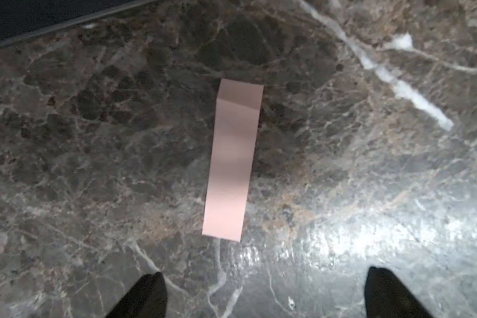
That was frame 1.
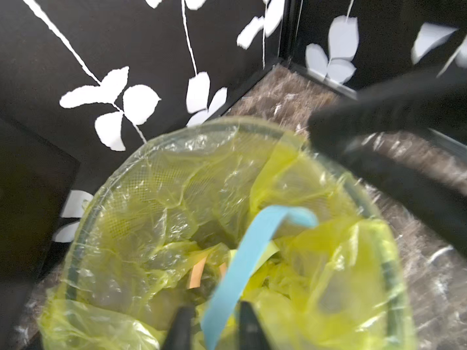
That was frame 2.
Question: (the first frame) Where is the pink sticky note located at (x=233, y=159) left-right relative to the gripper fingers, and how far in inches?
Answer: Roughly 0.5 inches to the left.

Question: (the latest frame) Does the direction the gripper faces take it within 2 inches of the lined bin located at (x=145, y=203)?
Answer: no

